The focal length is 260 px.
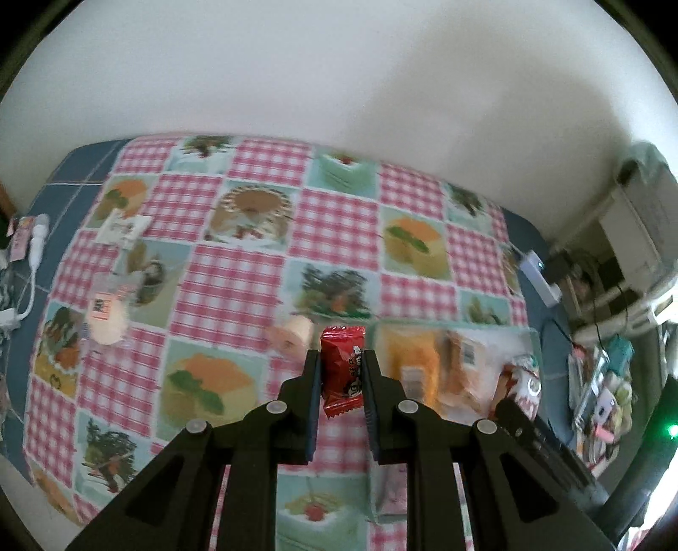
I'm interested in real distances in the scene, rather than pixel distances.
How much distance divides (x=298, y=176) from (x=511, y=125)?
411mm

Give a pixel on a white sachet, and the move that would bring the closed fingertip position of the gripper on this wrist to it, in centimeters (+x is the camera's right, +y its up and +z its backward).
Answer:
[120, 226], offset (-30.7, 12.7, -13.5)

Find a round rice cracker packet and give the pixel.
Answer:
(106, 313)

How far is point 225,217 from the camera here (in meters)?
0.329

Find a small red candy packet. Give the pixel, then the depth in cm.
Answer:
(341, 366), 11.0 cm

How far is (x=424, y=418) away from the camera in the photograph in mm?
69

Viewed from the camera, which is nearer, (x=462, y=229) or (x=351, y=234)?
(x=351, y=234)

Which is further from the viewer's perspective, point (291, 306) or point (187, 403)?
point (291, 306)

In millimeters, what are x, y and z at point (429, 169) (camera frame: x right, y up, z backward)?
(180, 240, -452)

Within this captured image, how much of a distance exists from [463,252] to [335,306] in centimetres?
24.9

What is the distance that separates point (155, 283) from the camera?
0.268m

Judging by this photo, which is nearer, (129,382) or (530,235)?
(129,382)

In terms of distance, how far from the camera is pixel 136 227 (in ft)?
0.891

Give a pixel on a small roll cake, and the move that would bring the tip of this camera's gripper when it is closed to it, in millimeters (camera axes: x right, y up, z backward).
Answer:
(293, 334), offset (-43, -6, -113)

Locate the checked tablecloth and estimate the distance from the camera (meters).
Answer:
(237, 271), 0.301 meters

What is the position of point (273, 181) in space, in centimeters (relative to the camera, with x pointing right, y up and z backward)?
(-9.9, 17.0, -36.8)

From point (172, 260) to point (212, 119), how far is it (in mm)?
291

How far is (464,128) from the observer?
364 millimetres

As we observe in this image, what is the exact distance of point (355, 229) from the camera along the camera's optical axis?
367mm

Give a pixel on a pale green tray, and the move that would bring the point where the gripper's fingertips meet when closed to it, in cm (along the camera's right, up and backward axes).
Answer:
[531, 336], offset (32.0, -4.0, -20.9)

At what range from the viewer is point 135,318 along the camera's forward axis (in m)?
0.243

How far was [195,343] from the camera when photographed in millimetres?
253

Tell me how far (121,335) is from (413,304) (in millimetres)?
368
